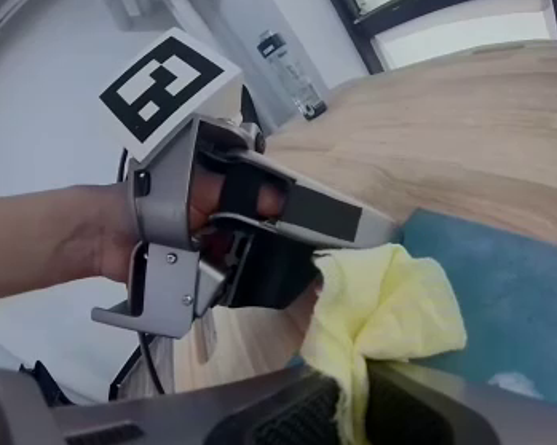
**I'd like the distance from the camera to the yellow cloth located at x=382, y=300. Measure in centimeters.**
About 9.8 centimeters.

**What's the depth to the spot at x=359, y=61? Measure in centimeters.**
About 104.1 centimeters.

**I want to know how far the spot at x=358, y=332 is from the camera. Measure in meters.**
About 0.094 meters.

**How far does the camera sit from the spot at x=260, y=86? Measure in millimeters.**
About 1615 millimeters.

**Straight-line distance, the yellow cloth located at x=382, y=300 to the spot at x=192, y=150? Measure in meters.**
About 0.107 meters.

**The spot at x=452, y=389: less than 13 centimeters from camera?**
Yes.

